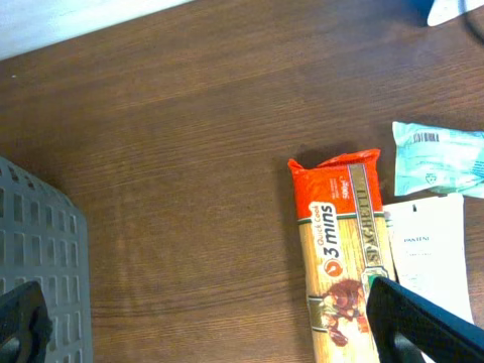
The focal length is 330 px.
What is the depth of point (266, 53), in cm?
42.8
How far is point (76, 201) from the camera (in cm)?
42.8
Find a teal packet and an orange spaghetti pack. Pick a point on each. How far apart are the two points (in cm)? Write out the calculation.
Teal packet: pixel (471, 164), depth ≈ 31.5 cm
Orange spaghetti pack: pixel (343, 228), depth ≈ 32.0 cm
Difference across the image ≈ 13.9 cm
Depth difference = 32.0 - 31.5 = 0.5 cm
Distance = sqrt(difference across the image^2 + depth difference^2) = sqrt(13.9^2 + 0.5^2) = 13.9 cm
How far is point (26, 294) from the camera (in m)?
0.086
